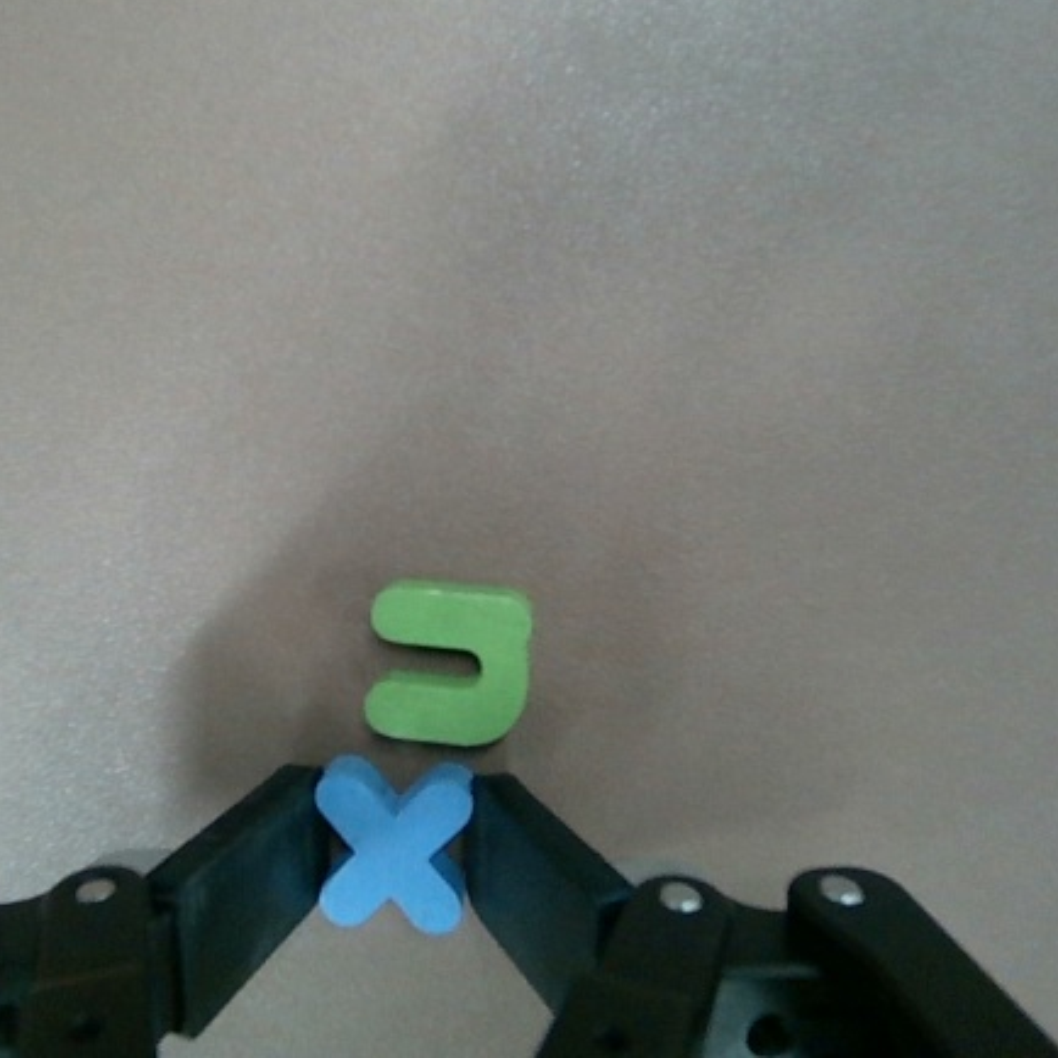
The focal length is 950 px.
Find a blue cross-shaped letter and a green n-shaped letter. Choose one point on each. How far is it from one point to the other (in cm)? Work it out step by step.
Blue cross-shaped letter: at (396, 837), depth ~ 14.1 cm
Green n-shaped letter: at (452, 617), depth ~ 13.9 cm
Difference in the image plane ~ 3.4 cm
Depth difference = 14.1 - 13.9 = 0.2 cm
Total distance = sqrt(difference in the image plane**2 + depth difference**2) = sqrt(3.4**2 + 0.2**2) = 3.4 cm
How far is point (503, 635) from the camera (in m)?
0.139
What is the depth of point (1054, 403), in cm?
13.7
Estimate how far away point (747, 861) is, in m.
0.145
